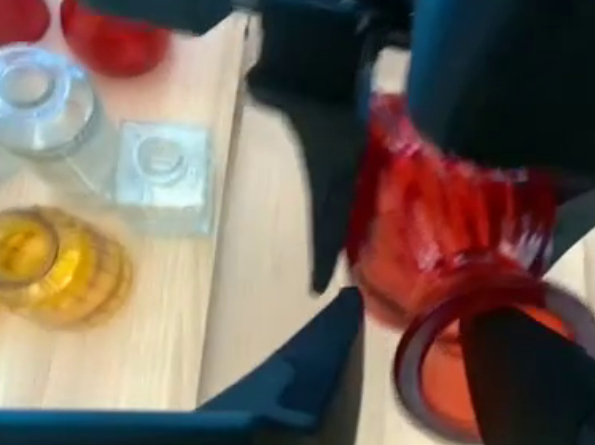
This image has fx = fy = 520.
the shelf stand yellow vases at pixel (38,264) offset from gripper (L/R): Left: 15.7 cm.
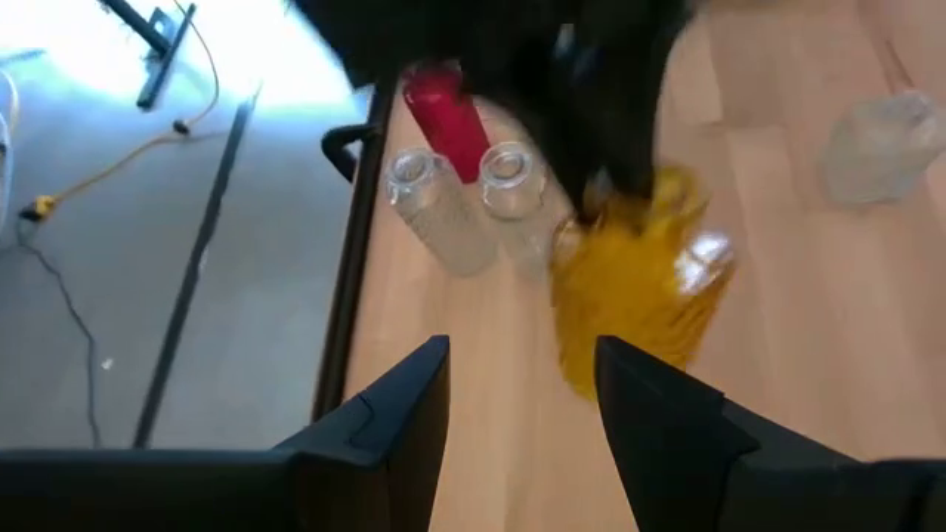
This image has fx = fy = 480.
the yellow vase at pixel (636,281) offset from gripper (L/R): Right: 4.6 cm.
